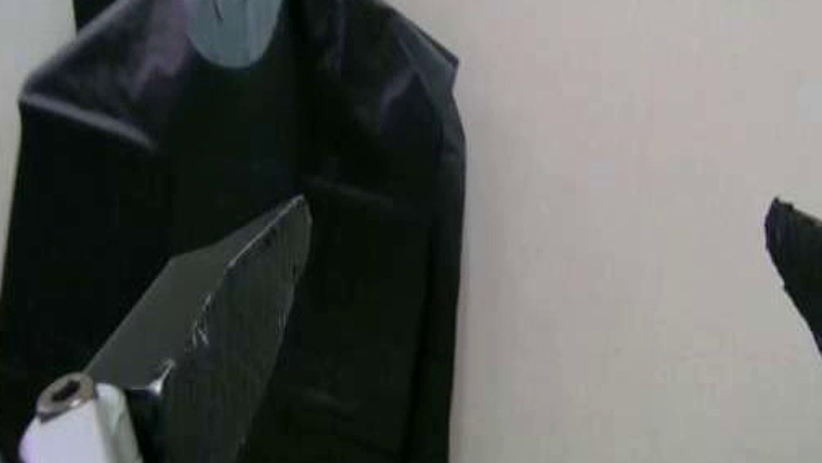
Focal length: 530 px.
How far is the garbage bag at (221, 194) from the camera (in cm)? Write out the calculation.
Actual size ~ 30.7 cm
Edge pixels: (14, 182), (462, 209)
Size in the image = sqrt((462 - 14)**2 + (209 - 182)**2) = 449 px
Distance from the camera = focal length * actual size / size in the image = 530 * 30.7 / 449 = 36.2 cm
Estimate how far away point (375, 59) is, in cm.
33.0
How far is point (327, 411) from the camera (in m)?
0.351
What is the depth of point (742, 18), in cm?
35.4
